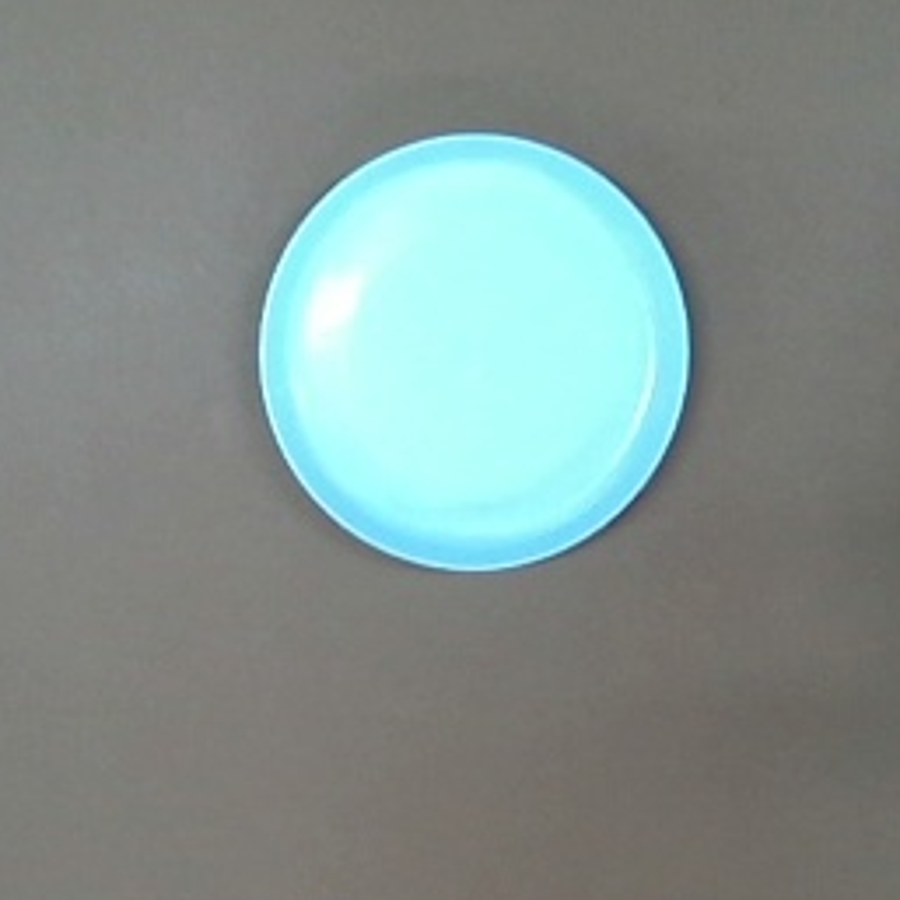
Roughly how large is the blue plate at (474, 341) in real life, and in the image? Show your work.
Real size: about 18.4 cm
Edges: (474, 138), (474, 569)
Size in pixels = 569 - 138 = 431 px
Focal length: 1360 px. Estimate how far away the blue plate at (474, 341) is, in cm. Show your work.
Depth = focal length * real size / size in pixels = 1360 * 18.4 / 431 = 58.1 cm
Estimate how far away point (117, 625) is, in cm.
63.5
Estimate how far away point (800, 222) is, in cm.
58.7
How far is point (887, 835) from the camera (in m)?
0.64
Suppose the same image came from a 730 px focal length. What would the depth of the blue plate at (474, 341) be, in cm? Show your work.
Depth = focal length * real size / size in pixels = 730 * 18.4 / 431 = 31.2 cm
